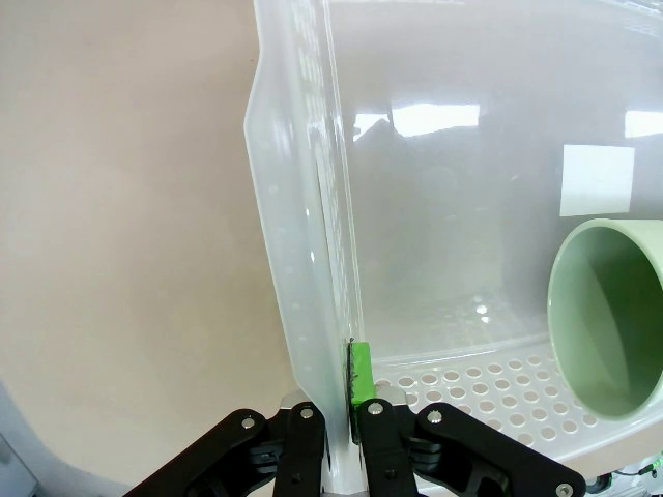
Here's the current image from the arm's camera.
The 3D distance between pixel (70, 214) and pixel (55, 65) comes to 9.5 cm.
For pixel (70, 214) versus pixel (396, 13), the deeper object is pixel (70, 214).
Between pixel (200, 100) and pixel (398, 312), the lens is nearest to pixel (200, 100).
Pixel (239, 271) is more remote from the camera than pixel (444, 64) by 5.5 cm.
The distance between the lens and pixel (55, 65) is 15.9 cm.
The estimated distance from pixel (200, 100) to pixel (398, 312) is 14.7 cm.
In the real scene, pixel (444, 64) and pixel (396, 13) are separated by 3.1 cm, point to point.
